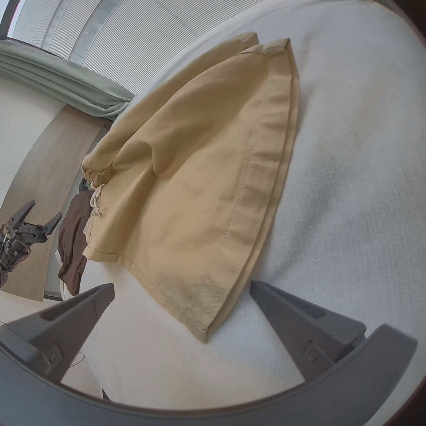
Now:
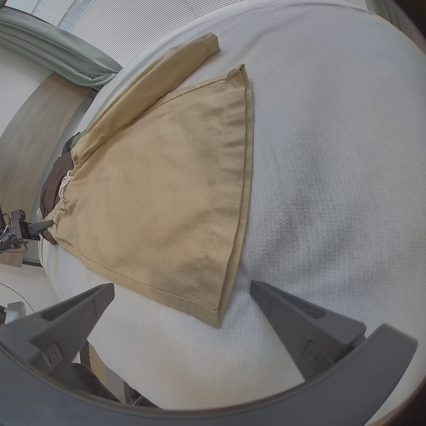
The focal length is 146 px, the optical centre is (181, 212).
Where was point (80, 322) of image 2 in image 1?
on the gripper
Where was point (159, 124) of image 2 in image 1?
[194, 180]
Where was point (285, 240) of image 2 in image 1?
moved
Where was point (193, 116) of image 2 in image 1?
[259, 175]
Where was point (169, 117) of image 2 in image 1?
[210, 168]
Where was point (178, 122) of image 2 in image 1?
[231, 182]
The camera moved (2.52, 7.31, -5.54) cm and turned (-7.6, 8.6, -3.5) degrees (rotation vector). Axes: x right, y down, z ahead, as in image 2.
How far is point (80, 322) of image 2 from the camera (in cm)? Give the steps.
Match in image 1: it moves with the camera, so can't triangulate
Estimated depth: about 5.3 cm
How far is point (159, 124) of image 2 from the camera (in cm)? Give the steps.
Match in image 1: (194, 180)
Lens distortion: too large to triangulate
Estimated depth: about 18.0 cm
